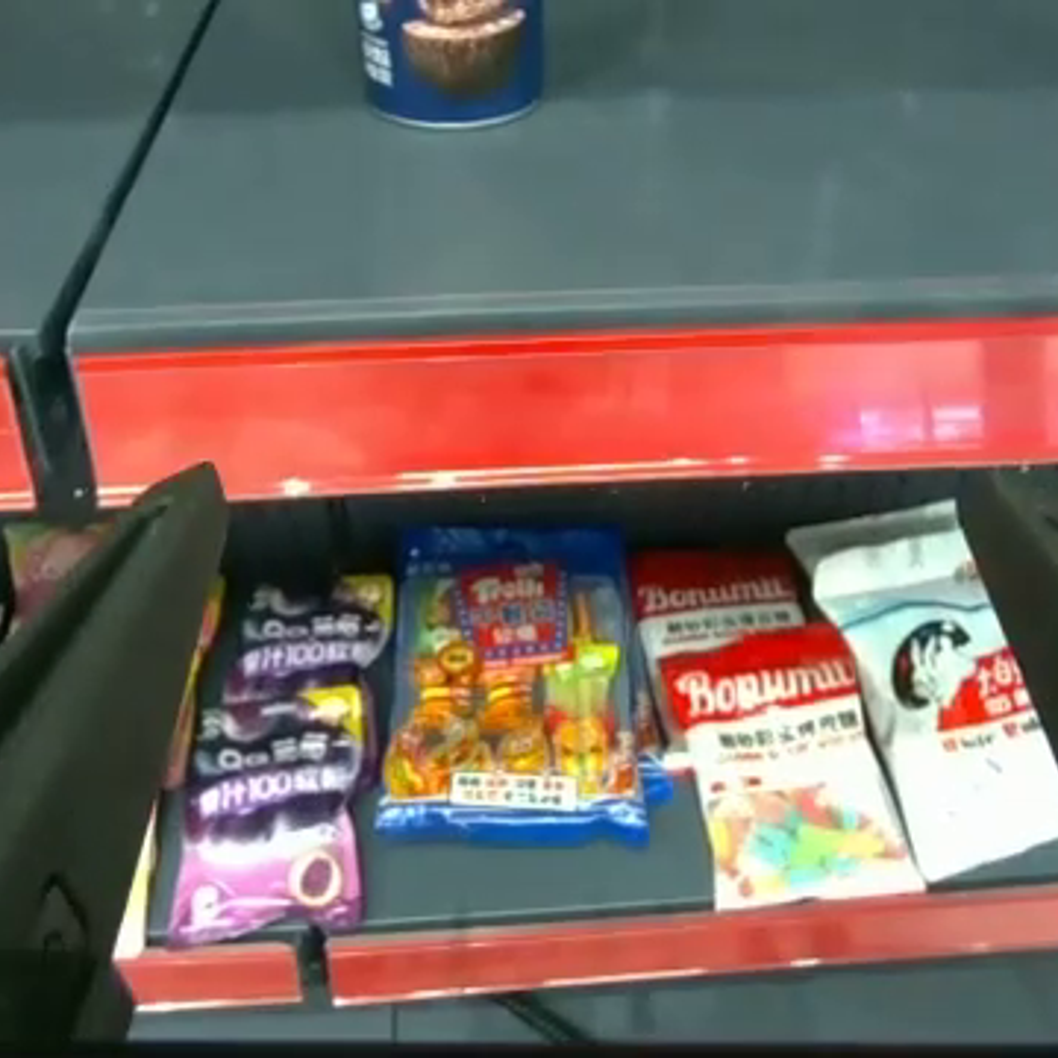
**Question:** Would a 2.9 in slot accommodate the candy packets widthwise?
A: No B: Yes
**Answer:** A

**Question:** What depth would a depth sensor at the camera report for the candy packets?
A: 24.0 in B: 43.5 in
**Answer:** A

